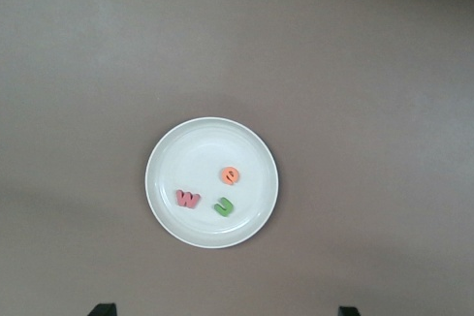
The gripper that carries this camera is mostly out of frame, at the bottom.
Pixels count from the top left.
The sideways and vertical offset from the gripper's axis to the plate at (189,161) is 0.086 meters to the left and 0.037 meters up.
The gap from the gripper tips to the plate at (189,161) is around 0.430 meters.
